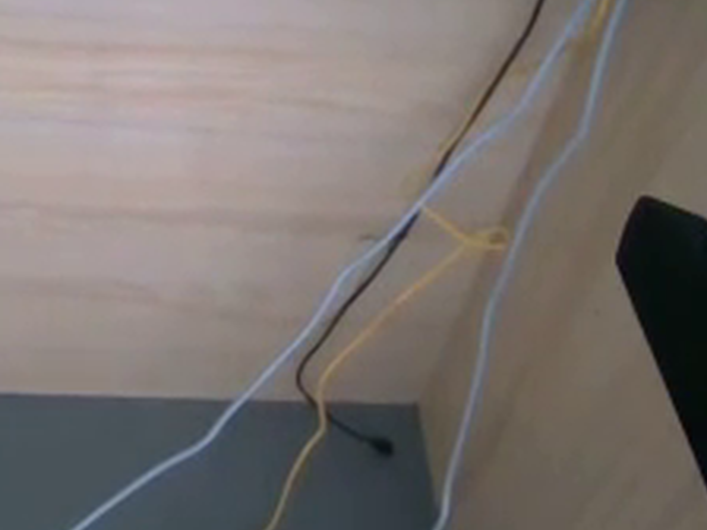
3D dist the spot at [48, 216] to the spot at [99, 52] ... 216 mm
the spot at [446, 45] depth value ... 996 mm
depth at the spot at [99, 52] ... 941 mm
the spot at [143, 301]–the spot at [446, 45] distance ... 449 mm
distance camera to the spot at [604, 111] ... 972 mm
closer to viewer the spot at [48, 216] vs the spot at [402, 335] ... the spot at [48, 216]
